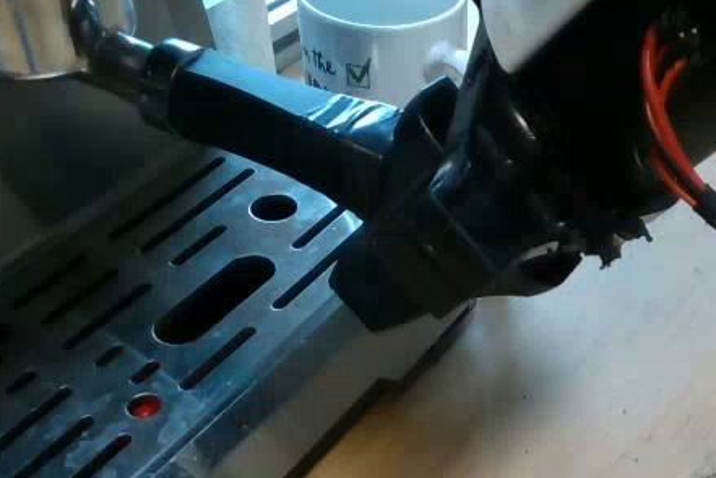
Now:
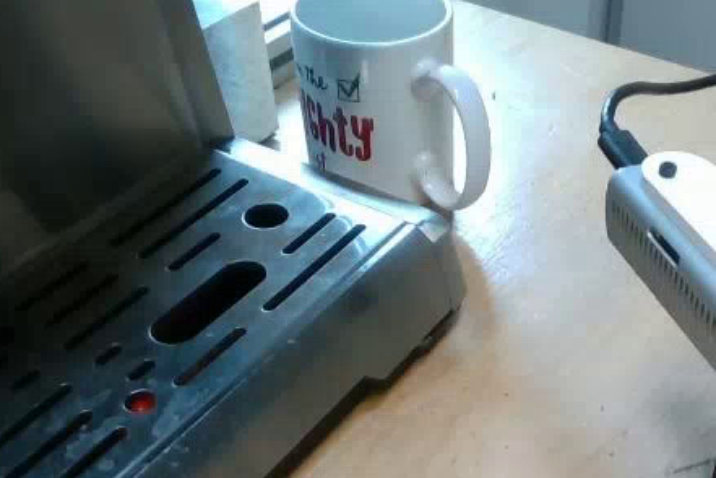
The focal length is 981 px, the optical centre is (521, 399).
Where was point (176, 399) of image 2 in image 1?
[182, 403]
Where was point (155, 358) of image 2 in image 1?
[159, 359]
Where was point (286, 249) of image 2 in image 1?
[296, 243]
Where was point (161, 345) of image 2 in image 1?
[165, 345]
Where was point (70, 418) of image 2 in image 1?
[70, 424]
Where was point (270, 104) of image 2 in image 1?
hidden
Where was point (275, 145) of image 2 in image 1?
hidden
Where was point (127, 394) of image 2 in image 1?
[130, 398]
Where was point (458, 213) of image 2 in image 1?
hidden
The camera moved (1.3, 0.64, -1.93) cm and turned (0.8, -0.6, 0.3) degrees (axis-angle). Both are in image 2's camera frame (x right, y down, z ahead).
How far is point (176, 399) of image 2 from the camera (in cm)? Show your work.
Match in image 1: (182, 403)
Lens distortion: small
With the camera's turn undone = (182, 403) rotated by (-0.8, 0.6, -0.3) degrees = (193, 418)
Shift in y = 418 - 399 = 19 px
Pixels from centre = 418 - 399 = 19 px
Depth = (focal length · move down - pixels from centre · move ahead) / shift = (981 · 0.64 - 19 · (-1.93)) / 19 = (627.84 - (-36.67)) / 19 = 664.51 / 19 = 35.0 cm
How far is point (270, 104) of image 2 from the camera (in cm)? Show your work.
Match in image 1: hidden, so can't triangulate
Depth by eye ≈ 57.4 cm
